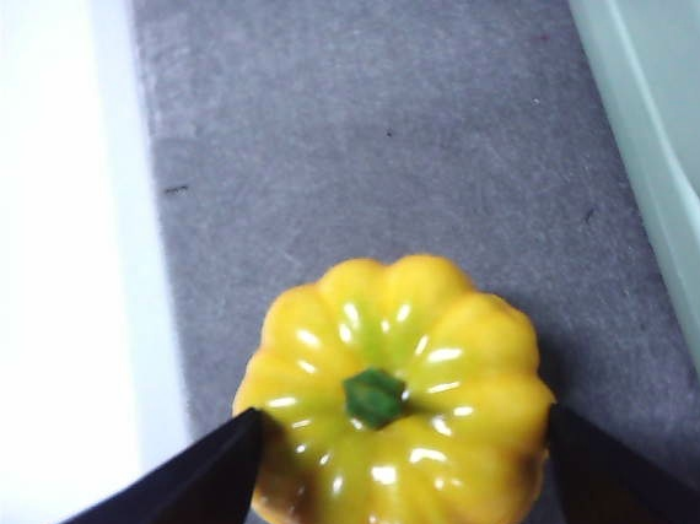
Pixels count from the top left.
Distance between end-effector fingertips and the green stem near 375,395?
Something like 1.6 centimetres.

